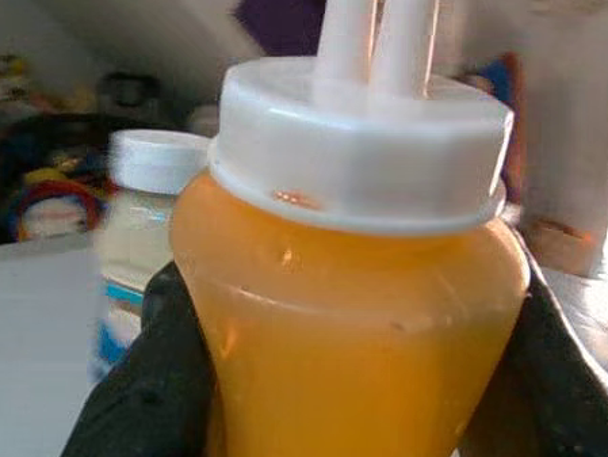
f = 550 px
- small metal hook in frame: no
- range to the orange sauce bottle at 344,373 (centimeters): 5.8
